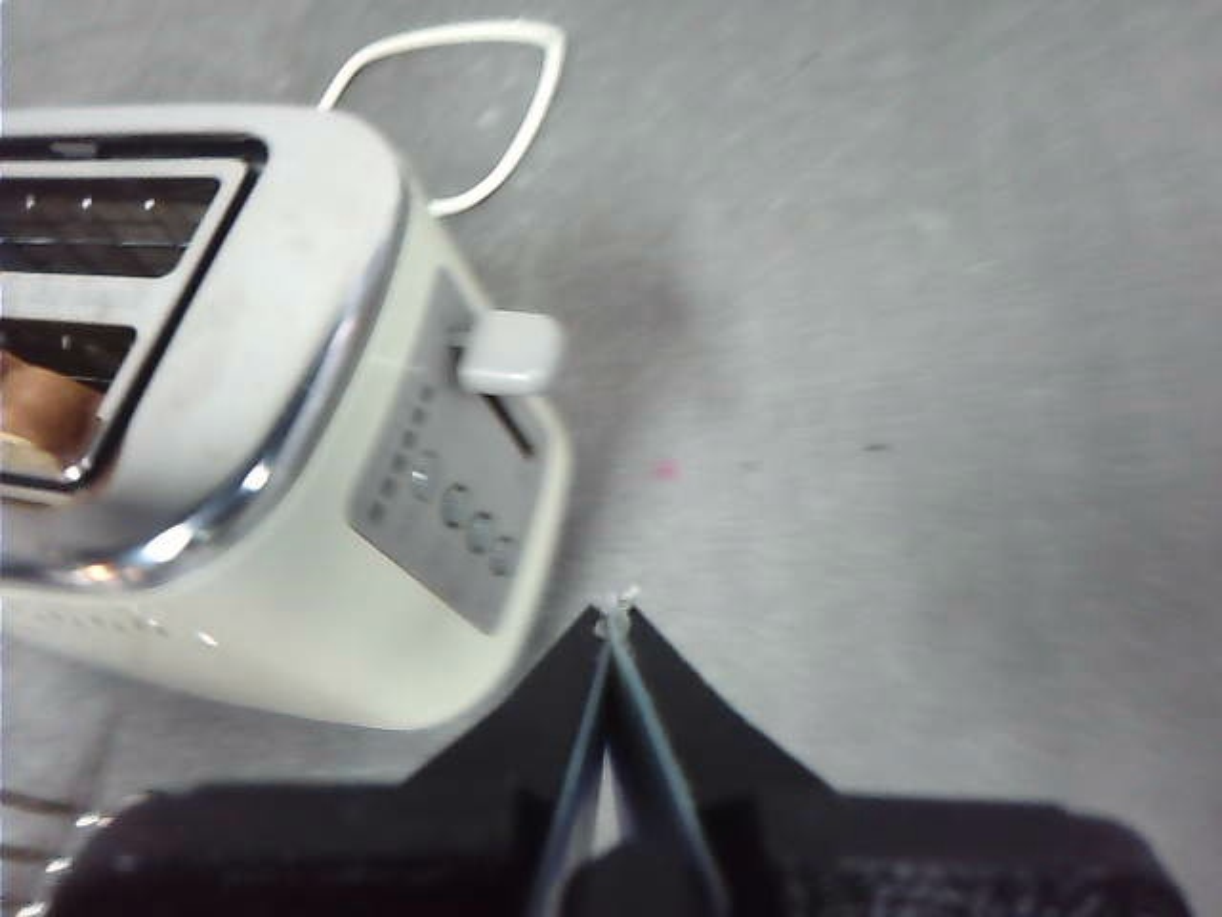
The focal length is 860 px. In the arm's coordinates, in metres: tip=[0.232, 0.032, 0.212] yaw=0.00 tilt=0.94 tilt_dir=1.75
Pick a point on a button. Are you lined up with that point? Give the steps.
Button: at (512, 352)
Going straight down, the gripper lands at: (756, 827)
Gap right in the image: about -0.051 m
Gap up in the image: about 0.115 m
Image right, in the arm's axes = (cos(yaw), sin(yaw)) = (cos(0.00), sin(0.00)) = (1.000, 0.000)
Image up, in the arm's axes = (-sin(yaw), cos(yaw)) = (0.000, 1.000)
Move = gap right * image right + gap up * image up = -0.051 * (1.000, 0.000) + 0.115 * (0.000, 1.000) = (-0.051, 0.115) m
Goal = tip + move = (0.232, 0.032) + (-0.051, 0.115) = (0.181, 0.147) m
Length of the move = sqrt((-0.051)^2 + 0.115^2) = 0.126 m
Lined up (within 0.02 m)? 0.126 >= 0.02, so no
